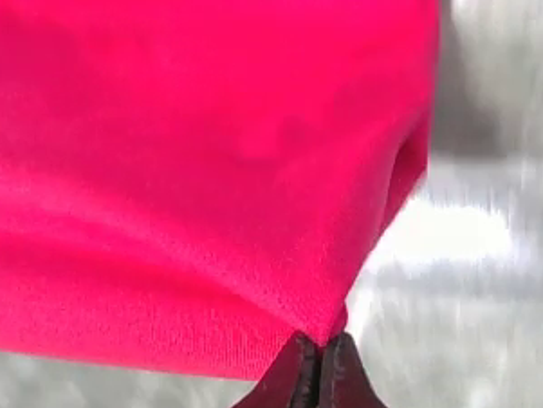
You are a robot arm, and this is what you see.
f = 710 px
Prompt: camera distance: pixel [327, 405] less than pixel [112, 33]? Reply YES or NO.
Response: YES

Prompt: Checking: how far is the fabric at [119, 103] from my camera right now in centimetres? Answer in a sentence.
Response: In this image, the depth of the fabric at [119, 103] is roughly 24.8 centimeters.

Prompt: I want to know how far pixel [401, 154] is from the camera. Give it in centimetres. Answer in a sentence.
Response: In this image, the depth of pixel [401, 154] is roughly 21.9 centimeters.

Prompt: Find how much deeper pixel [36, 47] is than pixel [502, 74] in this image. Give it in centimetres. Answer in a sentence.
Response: Pixel [36, 47] is farther from the camera than pixel [502, 74] by 5.5 centimeters.

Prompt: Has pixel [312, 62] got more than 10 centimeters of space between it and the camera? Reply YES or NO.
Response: YES

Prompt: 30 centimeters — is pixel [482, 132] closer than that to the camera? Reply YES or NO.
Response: YES

